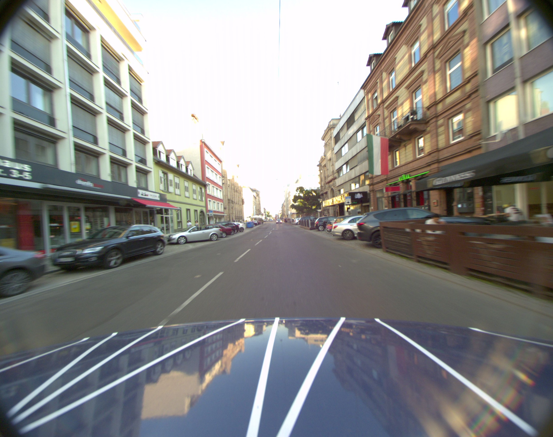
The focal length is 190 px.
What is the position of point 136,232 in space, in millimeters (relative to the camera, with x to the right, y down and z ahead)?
(-6599, 562, 9048)

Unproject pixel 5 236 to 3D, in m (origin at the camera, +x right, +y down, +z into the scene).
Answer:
(-12.91, 0.76, 9.23)

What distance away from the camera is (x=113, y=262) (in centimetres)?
747

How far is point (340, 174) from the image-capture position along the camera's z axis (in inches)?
1302

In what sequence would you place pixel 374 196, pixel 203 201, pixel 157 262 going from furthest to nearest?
pixel 203 201 > pixel 374 196 > pixel 157 262

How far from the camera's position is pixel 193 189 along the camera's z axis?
2884 cm

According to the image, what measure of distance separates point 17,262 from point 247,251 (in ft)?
24.4

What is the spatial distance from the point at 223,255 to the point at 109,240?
5.28 metres

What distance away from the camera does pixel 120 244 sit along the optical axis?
7889 mm

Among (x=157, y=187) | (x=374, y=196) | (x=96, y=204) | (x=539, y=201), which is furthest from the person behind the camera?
(x=374, y=196)

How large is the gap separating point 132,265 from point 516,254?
38.6ft

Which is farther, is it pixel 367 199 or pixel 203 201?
pixel 203 201

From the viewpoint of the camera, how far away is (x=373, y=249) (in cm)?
878

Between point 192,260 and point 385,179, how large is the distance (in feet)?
62.5

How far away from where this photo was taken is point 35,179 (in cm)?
874

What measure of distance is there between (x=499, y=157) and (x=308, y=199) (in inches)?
2267

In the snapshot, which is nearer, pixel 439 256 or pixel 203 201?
pixel 439 256

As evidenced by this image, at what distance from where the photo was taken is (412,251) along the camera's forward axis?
578 centimetres

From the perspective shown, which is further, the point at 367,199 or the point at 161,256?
the point at 367,199

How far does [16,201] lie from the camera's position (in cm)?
889

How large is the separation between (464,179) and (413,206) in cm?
1393

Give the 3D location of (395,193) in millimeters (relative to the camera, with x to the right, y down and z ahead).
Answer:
(11378, -2636, 18755)

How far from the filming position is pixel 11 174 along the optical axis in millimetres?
7946
